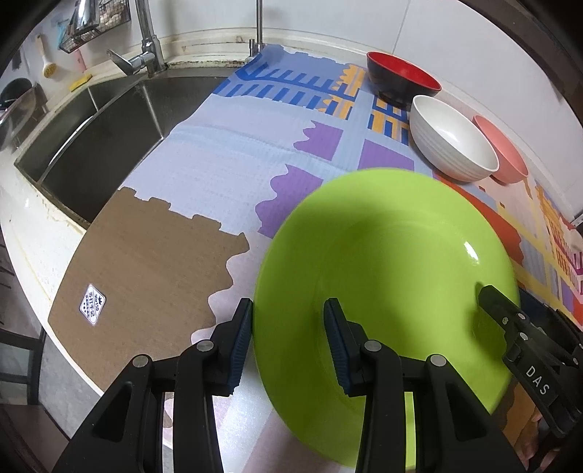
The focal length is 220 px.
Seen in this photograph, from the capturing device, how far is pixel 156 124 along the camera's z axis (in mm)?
429

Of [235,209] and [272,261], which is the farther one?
[235,209]

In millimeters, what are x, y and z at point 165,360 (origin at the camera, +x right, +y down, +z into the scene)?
(-49, 44, 70)

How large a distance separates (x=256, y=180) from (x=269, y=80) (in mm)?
203

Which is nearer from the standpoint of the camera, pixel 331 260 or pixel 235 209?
pixel 331 260

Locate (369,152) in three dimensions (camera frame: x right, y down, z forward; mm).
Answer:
(82, -97, 203)

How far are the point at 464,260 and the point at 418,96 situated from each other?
0.643 feet

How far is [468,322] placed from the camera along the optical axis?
118 millimetres

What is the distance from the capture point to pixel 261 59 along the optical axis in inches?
10.29

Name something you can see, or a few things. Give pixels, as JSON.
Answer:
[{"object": "stainless steel sink", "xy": [98, 138]}, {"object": "chrome faucet", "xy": [145, 54]}]

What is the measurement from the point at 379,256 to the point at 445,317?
0.066 m

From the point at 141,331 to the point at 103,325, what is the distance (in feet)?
0.129

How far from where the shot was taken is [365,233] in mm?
147

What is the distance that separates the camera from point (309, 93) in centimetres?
24.6

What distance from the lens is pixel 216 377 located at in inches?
2.61

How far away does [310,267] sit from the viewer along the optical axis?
12.8 cm

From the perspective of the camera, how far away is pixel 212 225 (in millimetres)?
157
